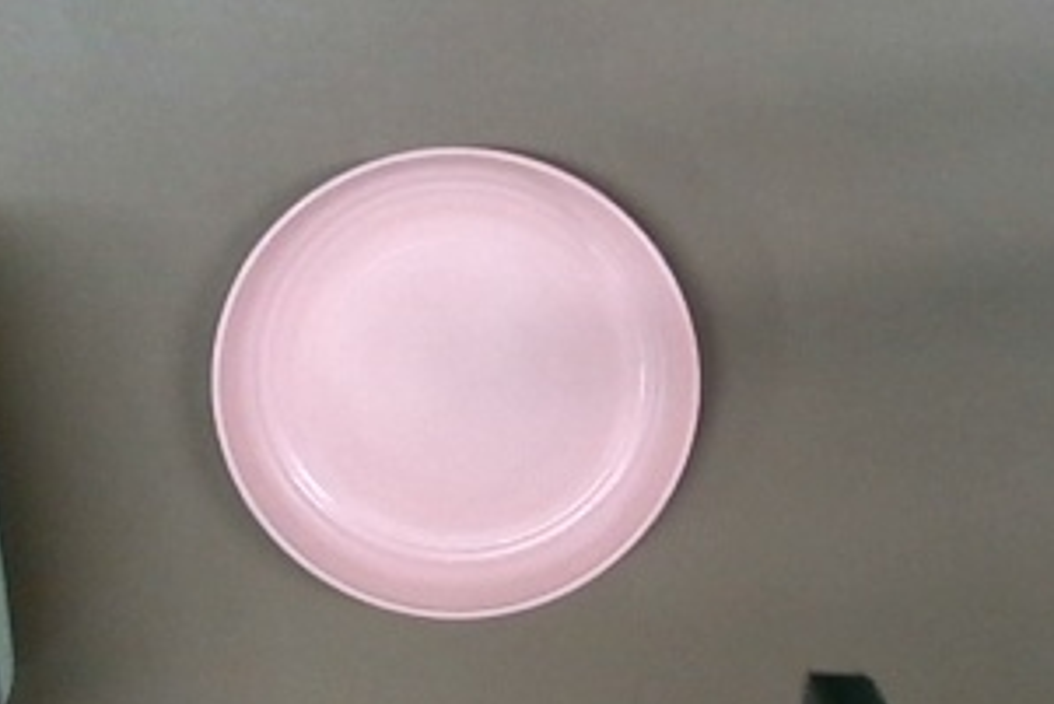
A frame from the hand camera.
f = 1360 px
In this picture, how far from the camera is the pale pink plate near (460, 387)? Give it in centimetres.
57.0
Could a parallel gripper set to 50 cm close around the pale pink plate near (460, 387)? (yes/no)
Yes.
